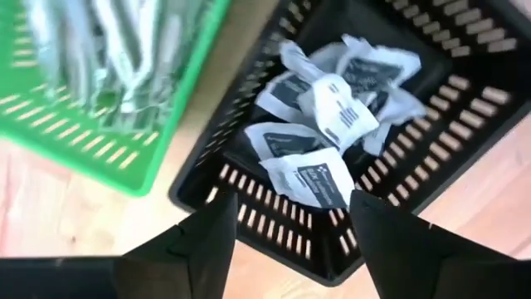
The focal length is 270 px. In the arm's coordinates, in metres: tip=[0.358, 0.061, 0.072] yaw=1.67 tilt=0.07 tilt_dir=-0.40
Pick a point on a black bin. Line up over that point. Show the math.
Black bin: pixel (465, 108)
Spot straight below the gripper: (288, 142)
Error right in the picture ≈ 0.087 m
Error up in the picture ≈ 0.028 m
Picture right, in the arm's axes = (cos(yaw), sin(yaw)) = (cos(1.67), sin(1.67)) = (-0.099, 0.995)
Picture up, in the arm's axes = (-sin(yaw), cos(yaw)) = (-0.995, -0.099)
Move = error right × picture right + error up × picture up = 0.087 × (-0.099, 0.995) + 0.028 × (-0.995, -0.099) = (-0.036, 0.084) m
New position = tip + move = (0.358, 0.061) + (-0.036, 0.084) = (0.322, 0.145) m
Distance to move = √((-0.036)² + 0.084²) = 0.091 m
Lined up already (within 0.02 m)? 0.091 ≥ 0.02, so no
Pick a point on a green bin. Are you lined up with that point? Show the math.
Green bin: pixel (109, 91)
Spot straight below the gripper: (288, 142)
Error right in the picture ≈ -0.100 m
Error up in the picture ≈ 0.033 m
Picture right, in the arm's axes = (cos(yaw), sin(yaw)) = (cos(1.67), sin(1.67)) = (-0.099, 0.995)
Picture up, in the arm's axes = (-sin(yaw), cos(yaw)) = (-0.995, -0.099)
Move = error right × picture right + error up × picture up = -0.100 × (-0.099, 0.995) + 0.033 × (-0.995, -0.099) = (-0.023, -0.103) m
New position = tip + move = (0.358, 0.061) + (-0.023, -0.103) = (0.335, -0.042) m
Distance to move = √((-0.023)² + (-0.103)²) = 0.106 m
Lined up (within 0.02 m)? 0.106 ≥ 0.02, so no
